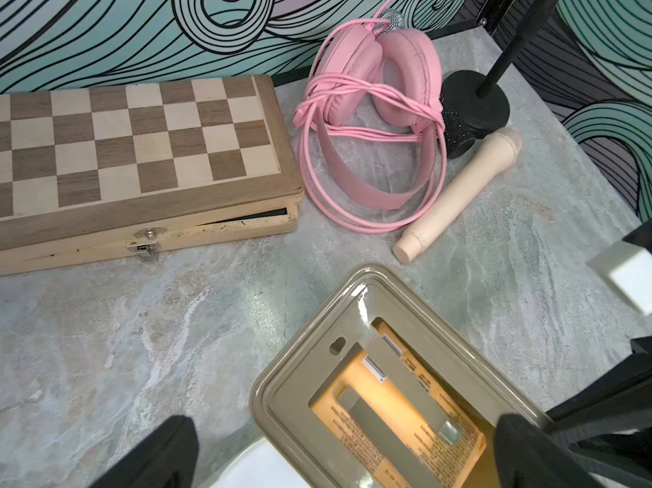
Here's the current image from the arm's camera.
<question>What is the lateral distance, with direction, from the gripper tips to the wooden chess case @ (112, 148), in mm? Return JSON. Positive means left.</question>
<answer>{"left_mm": 209}</answer>
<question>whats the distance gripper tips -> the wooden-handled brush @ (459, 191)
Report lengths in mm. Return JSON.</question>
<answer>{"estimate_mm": 327}</answer>
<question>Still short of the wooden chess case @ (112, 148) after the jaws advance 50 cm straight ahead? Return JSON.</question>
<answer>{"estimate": false}</answer>
